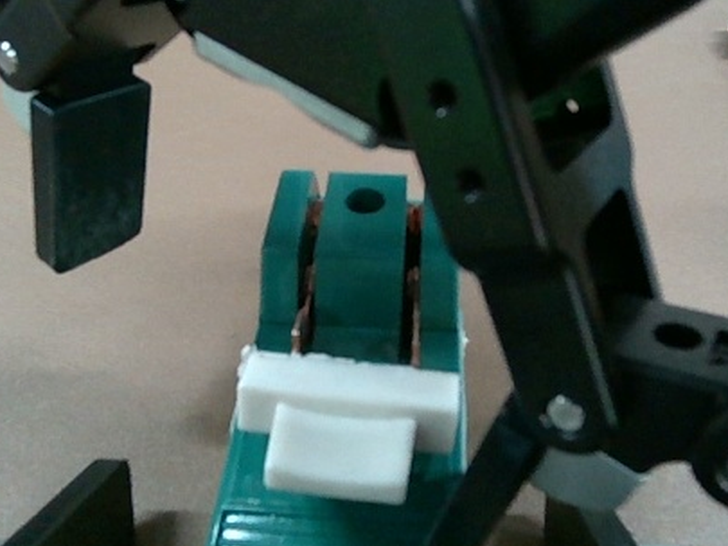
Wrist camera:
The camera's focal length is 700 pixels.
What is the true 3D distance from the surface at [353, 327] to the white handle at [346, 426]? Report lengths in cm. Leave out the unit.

3.4

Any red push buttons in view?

no

